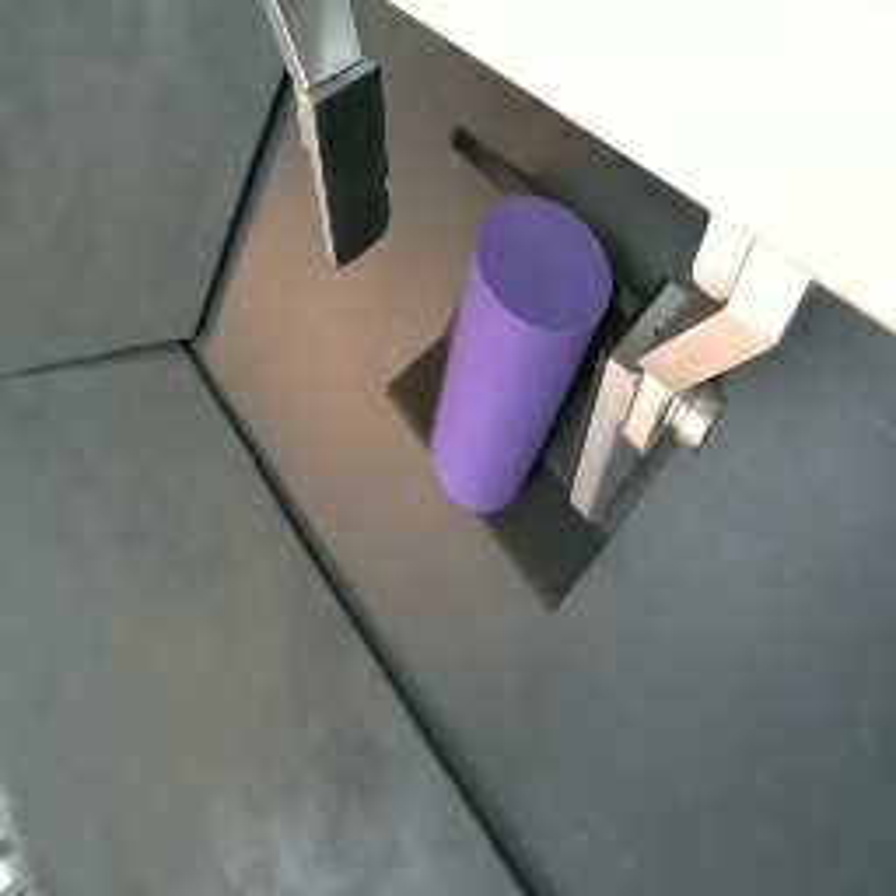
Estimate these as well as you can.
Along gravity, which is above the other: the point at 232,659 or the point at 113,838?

point at 113,838

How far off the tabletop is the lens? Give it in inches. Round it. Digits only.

11

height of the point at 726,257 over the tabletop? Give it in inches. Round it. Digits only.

7

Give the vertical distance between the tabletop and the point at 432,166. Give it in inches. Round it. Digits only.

0

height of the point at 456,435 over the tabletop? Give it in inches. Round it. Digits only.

3

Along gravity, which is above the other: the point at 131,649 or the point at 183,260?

point at 131,649

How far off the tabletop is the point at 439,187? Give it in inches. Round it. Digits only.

0

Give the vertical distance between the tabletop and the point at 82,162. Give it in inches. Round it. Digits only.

3

